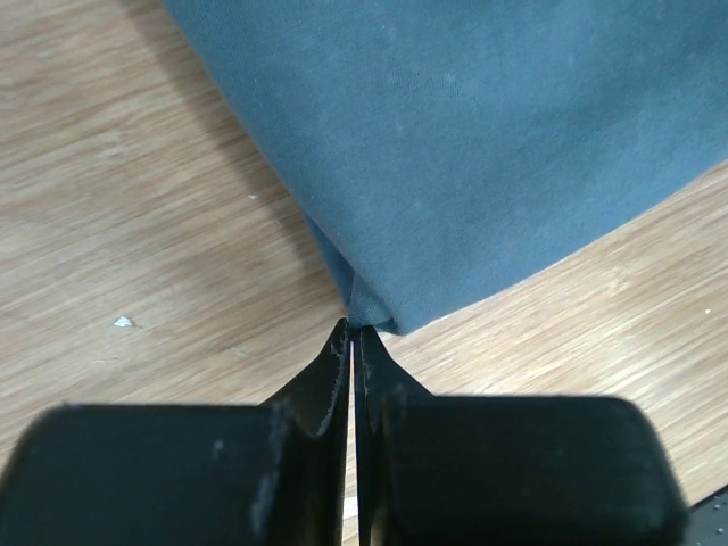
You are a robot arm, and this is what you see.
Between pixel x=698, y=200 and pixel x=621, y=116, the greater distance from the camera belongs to pixel x=698, y=200.
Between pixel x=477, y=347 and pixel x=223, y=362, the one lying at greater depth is pixel x=477, y=347.
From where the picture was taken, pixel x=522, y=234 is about 15 cm away.
